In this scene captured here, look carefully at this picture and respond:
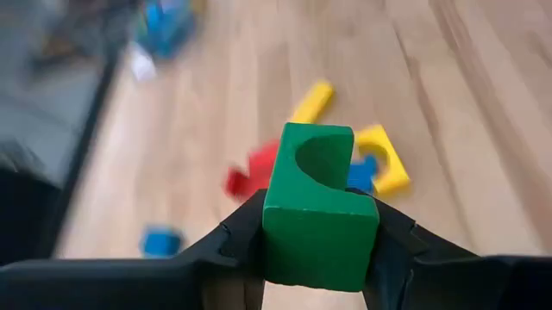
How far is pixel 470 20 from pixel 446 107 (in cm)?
12.3

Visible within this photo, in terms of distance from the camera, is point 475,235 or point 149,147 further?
point 149,147

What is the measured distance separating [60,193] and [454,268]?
0.501 m

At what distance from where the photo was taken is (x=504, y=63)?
282 millimetres

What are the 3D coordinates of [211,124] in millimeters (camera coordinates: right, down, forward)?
(-92, -46, 387)

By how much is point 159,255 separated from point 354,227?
280mm

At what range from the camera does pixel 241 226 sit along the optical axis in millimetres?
74

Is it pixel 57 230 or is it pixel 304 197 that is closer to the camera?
pixel 304 197

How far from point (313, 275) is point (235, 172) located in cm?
23.2

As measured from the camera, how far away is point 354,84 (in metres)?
0.334

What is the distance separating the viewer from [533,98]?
0.258m

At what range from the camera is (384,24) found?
35.9 centimetres

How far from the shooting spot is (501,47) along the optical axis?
11.43 inches

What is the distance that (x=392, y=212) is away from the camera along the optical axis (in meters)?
0.082

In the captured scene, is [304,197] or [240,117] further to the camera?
[240,117]

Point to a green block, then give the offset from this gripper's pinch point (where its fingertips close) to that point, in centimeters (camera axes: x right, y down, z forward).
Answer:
(319, 207), offset (0.1, -0.6, -3.6)

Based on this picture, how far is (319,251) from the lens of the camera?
0.076 m

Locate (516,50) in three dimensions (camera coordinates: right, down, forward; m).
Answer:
(0.244, -0.110, 0.284)
